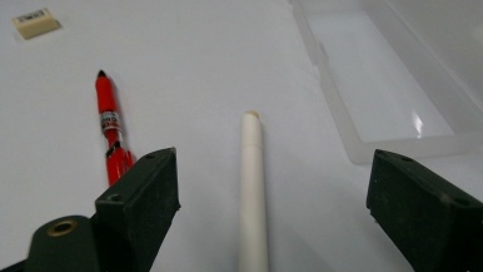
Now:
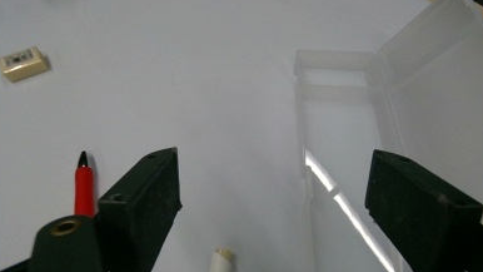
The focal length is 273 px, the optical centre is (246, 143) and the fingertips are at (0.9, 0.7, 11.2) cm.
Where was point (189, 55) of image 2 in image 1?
[191, 3]
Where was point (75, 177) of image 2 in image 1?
[95, 87]
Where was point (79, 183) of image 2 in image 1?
[100, 89]
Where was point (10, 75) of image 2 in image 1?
[23, 31]
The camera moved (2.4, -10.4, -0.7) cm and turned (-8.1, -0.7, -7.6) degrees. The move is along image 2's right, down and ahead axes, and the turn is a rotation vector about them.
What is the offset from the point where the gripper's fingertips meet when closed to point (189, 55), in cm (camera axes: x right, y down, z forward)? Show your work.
In image 1: (191, 3)
Lens distortion: small
With the camera's turn undone = (191, 3) rotated by (8.1, 0.7, 7.6) degrees = (213, -56)
Parallax in y = -56 - 55 = -111 px
Pixels from centre = -56 - 143 = -199 px
Depth = (focal length · move down - pixels from centre · move ahead) / parallax = (273 · (-10.4) - (-199) · (-0.7)) / (-111) = (-2839.2 - 139.3) / (-111) = -2978.5 / (-111) = 26.8 cm
Right of the camera = (x - centre x) · depth / focal length = (189 - 246) · 26.8 / 273 = -5.6 cm
Down from the camera = (y - centre y) · depth / focal length = (55 - 143) · 26.8 / 273 = -8.6 cm
From the fingertips = (right, down, depth) - fingertips = (-5.6, -8.6, 26.8) - (0.9, 0.7, 11.2) = (-6.5, -9.3, 15.6) cm
Would closing now pinch that exact spot? no
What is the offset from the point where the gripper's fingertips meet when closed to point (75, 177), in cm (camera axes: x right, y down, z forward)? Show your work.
In image 1: (95, 87)
Lens distortion: small
With the camera's turn undone = (95, 87) rotated by (8.1, 0.7, 7.6) degrees = (104, 25)
Parallax in y = 25 - 177 = -152 px
Pixels from centre = 25 - 143 = -118 px
Depth = (focal length · move down - pixels from centre · move ahead) / parallax = (273 · (-10.4) - (-118) · (-0.7)) / (-152) = (-2839.2 - 82.6) / (-152) = -2921.8 / (-152) = 19.2 cm
Right of the camera = (x - centre x) · depth / focal length = (75 - 246) · 19.2 / 273 = -12.0 cm
Down from the camera = (y - centre y) · depth / focal length = (177 - 143) · 19.2 / 273 = 2.4 cm
From the fingertips = (right, down, depth) - fingertips = (-12.0, 2.4, 19.2) - (0.9, 0.7, 11.2) = (-12.9, 1.7, 8.0) cm
Would closing now pinch that exact spot? no
